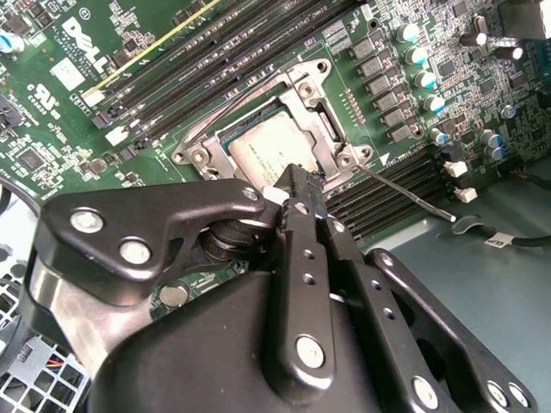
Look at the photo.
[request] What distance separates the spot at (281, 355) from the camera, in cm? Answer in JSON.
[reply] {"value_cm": 6.2}
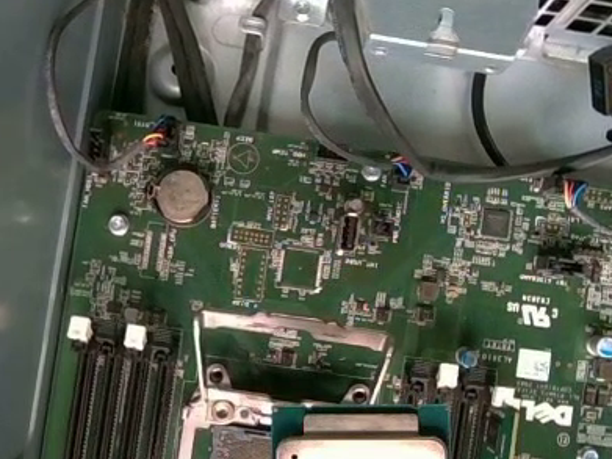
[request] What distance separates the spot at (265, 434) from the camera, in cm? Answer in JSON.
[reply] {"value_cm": 23.3}
